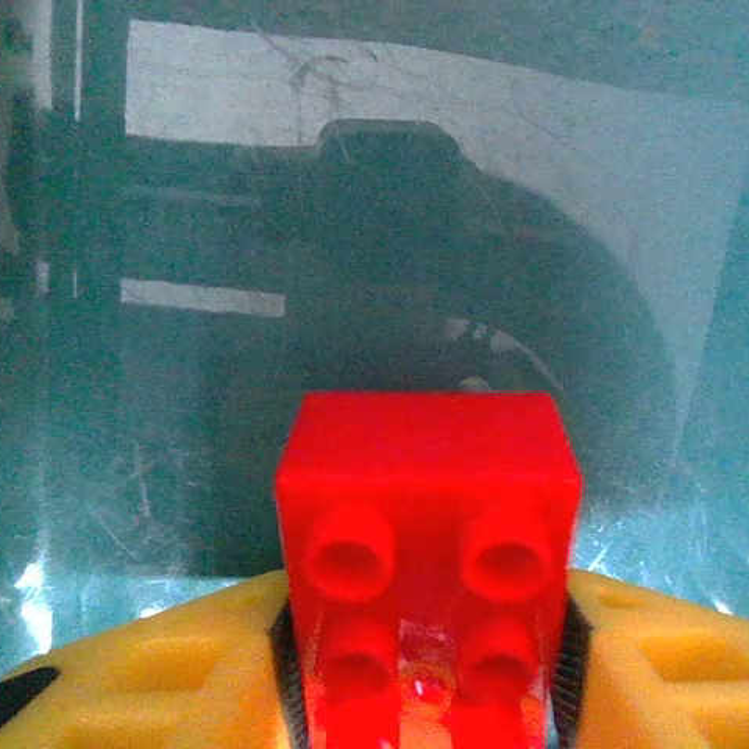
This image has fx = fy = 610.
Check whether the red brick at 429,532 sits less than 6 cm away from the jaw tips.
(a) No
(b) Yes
b
